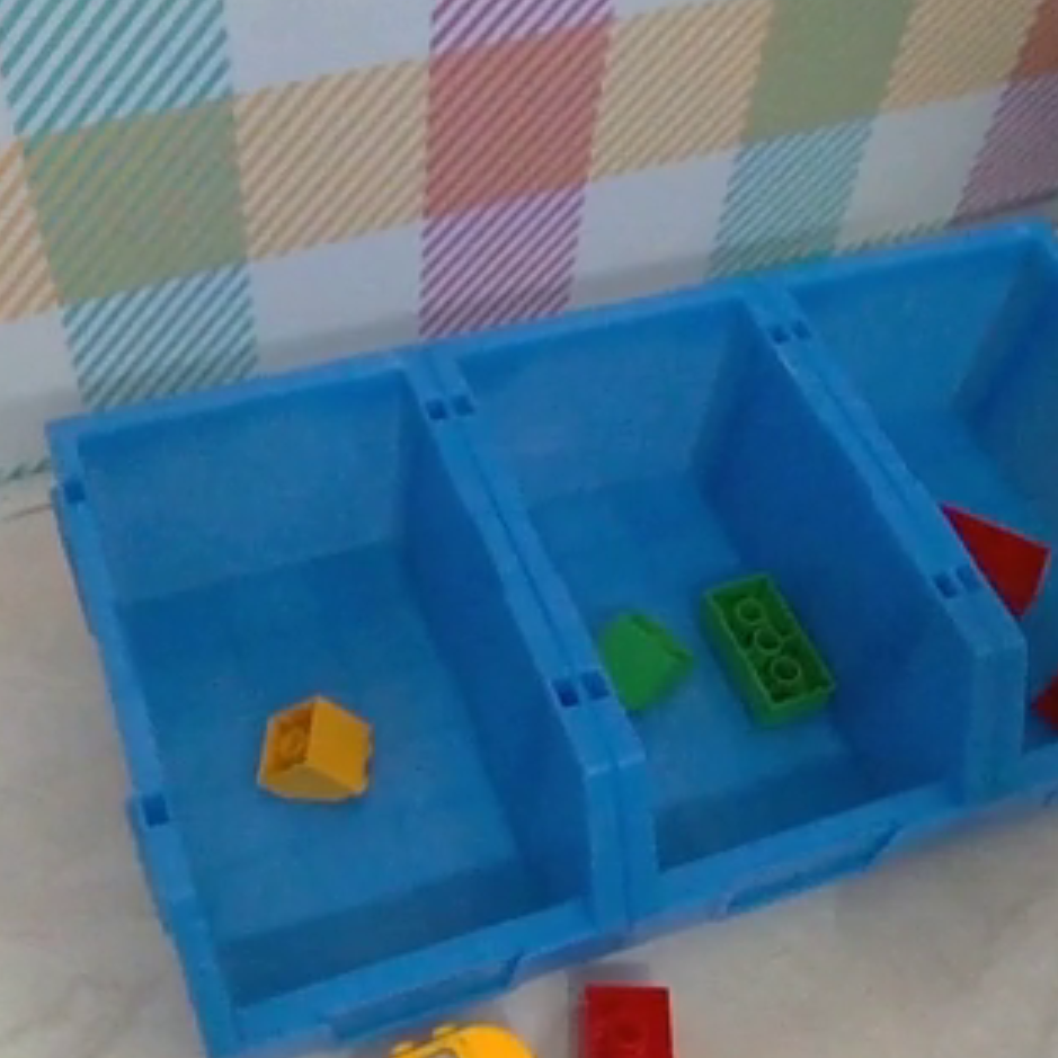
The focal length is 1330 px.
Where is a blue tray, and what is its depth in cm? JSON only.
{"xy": [187, 944], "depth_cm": 41.6}
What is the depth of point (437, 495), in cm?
53.3
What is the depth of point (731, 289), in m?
0.57
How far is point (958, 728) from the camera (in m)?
0.50
